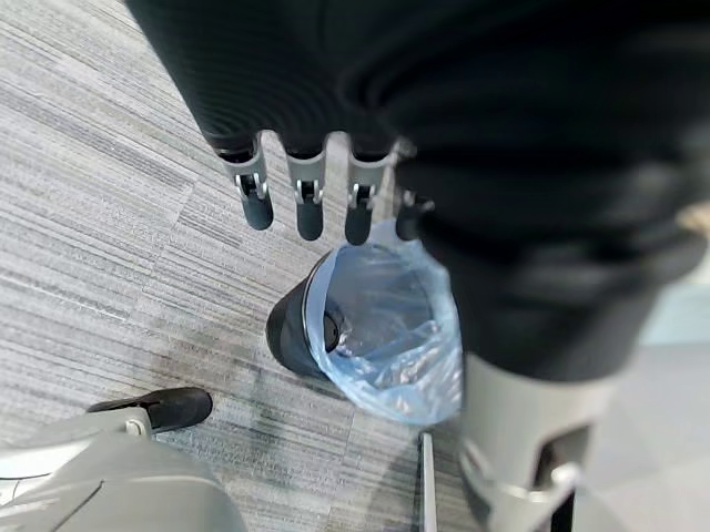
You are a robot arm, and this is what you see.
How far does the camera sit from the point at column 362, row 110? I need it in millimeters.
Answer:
76 mm
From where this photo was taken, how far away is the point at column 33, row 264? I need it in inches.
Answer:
19.1 in
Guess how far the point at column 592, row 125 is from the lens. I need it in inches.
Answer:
1.9 in
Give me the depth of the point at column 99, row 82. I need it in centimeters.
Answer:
55.3 cm
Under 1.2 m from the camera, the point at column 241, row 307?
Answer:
Yep
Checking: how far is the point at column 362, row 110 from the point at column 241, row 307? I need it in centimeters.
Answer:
56.8 cm
